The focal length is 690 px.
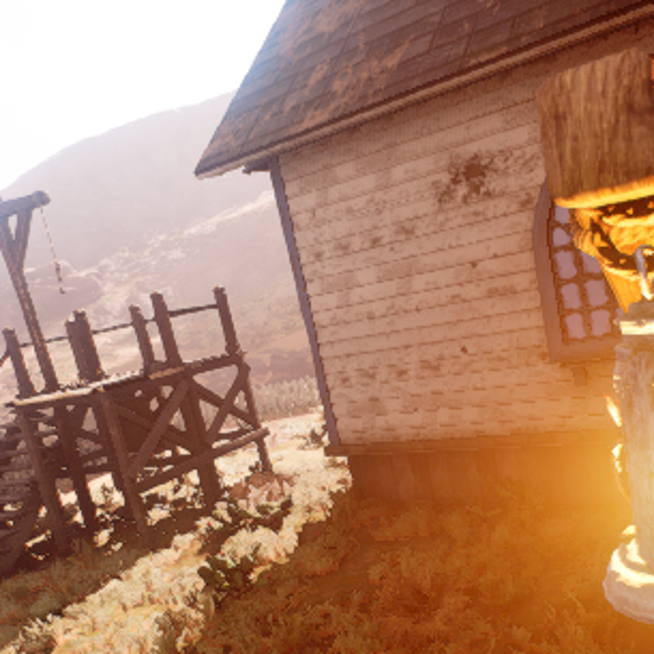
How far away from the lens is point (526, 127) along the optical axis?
751 centimetres

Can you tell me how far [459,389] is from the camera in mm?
8376

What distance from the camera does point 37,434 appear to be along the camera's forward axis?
38.3 feet

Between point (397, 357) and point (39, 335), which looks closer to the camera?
point (397, 357)

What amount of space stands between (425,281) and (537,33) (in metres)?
2.89

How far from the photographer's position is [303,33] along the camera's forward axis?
10.6 meters

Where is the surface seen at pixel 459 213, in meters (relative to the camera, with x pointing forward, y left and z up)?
(8.10, -1.58, 1.27)

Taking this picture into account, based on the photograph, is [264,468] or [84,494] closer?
[84,494]

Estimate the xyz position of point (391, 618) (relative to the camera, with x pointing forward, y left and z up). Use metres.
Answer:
(5.38, -0.54, -2.43)

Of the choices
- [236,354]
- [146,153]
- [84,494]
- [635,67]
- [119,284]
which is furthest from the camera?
[146,153]

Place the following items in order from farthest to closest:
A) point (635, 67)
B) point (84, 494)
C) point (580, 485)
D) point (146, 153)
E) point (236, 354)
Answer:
point (146, 153)
point (236, 354)
point (84, 494)
point (580, 485)
point (635, 67)

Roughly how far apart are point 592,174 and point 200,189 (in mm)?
72968

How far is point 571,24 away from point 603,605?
208 inches

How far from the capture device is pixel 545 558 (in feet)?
21.0

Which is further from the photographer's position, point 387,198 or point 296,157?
point 296,157

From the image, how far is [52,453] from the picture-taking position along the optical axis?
11.3 meters

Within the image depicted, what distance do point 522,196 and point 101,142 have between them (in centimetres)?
7775

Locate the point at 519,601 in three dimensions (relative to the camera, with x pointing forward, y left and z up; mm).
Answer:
(5679, -1728, -2458)

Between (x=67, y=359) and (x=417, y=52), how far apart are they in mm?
39116

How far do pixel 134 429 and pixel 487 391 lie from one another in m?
5.96

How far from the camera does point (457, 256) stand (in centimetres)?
817

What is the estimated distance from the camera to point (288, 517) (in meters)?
9.67

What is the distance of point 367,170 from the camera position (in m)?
8.78
